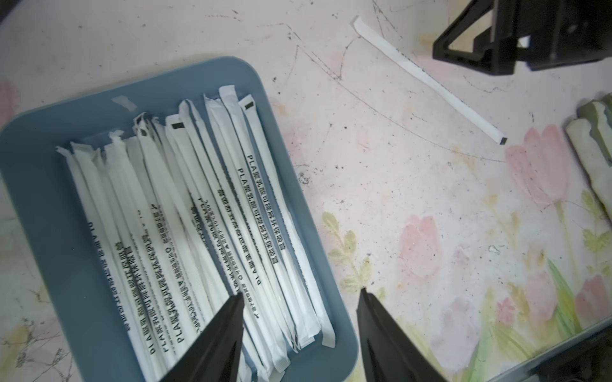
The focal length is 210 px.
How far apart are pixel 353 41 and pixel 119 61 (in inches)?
9.18

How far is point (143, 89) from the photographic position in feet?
0.540

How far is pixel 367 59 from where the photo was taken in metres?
0.240

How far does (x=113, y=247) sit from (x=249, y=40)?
0.218 meters

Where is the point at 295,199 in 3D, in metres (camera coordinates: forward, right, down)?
(0.201, -0.006, 0.011)

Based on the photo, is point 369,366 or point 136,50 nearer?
point 369,366

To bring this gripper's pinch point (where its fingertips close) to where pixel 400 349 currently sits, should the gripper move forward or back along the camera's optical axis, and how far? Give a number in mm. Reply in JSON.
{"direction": "back", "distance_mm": 30}

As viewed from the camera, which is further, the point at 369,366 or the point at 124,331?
the point at 124,331

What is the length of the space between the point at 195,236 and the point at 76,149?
0.385 feet

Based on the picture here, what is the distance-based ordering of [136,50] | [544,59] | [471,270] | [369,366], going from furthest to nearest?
[471,270] > [136,50] > [544,59] > [369,366]

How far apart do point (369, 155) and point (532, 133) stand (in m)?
0.226

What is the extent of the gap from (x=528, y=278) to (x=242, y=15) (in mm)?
436

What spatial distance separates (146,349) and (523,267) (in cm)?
41.2

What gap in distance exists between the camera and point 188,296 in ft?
0.611

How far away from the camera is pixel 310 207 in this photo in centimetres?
22.0

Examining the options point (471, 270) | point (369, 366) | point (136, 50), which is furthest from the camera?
point (471, 270)

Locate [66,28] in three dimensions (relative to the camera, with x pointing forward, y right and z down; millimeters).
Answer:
(191, -211, -133)

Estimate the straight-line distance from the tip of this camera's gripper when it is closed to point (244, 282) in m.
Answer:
0.118

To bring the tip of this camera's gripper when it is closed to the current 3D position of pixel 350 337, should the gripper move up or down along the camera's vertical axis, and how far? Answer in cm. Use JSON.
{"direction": "down", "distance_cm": 7.6}

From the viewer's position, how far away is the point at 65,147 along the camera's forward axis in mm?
175

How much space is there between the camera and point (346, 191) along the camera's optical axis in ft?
0.746

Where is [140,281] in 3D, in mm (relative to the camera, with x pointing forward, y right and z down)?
(183, -139, 76)

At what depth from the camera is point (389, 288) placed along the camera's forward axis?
0.230 m

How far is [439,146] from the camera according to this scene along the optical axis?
24.9 cm

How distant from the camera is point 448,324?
24.1 centimetres

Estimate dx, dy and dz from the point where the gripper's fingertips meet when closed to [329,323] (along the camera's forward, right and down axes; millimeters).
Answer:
(111, 25, 73)

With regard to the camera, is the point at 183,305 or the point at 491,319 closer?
the point at 183,305
